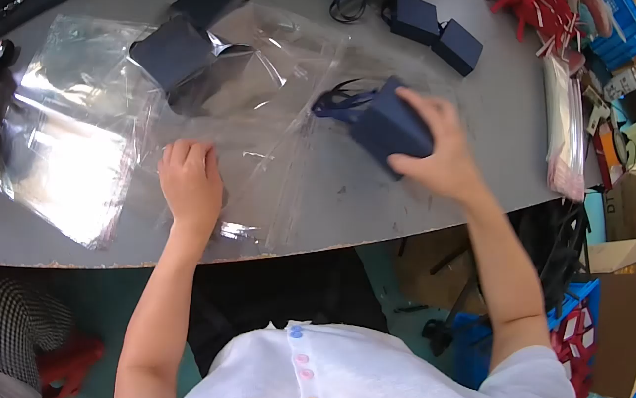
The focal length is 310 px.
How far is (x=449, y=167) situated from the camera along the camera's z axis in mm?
309

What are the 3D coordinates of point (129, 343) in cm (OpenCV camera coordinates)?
(-21.8, 17.9, 28.8)

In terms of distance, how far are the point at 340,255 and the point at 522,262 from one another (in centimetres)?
32.6

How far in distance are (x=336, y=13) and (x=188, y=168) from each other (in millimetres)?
397

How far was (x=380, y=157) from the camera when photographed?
37.7 centimetres

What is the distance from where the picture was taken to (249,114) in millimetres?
422

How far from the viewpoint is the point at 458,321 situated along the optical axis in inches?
45.26

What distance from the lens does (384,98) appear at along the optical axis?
0.340 metres

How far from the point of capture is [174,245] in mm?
325

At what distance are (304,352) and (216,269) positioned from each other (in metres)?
0.306

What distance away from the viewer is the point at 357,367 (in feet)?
0.796

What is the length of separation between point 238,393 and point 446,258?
67.4cm

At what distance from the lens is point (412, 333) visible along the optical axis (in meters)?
1.185

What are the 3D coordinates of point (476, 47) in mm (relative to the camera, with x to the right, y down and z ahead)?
(338, -304, 523)

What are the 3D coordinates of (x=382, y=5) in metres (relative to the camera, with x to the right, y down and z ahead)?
(0.140, -0.385, 0.524)

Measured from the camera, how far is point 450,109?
34.9 cm
